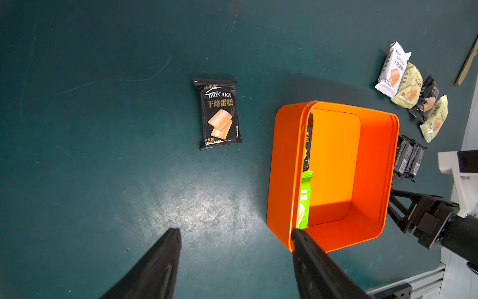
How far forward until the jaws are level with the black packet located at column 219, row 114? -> Around 12.2 centimetres.
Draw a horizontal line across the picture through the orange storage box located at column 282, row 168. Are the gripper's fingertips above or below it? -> Below.
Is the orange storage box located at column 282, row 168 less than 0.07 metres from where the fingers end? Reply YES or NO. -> NO.
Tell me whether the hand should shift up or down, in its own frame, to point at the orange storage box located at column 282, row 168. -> Down.
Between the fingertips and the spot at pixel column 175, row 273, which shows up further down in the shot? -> The spot at pixel column 175, row 273.
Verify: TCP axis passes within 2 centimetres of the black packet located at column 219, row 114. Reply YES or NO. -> NO.
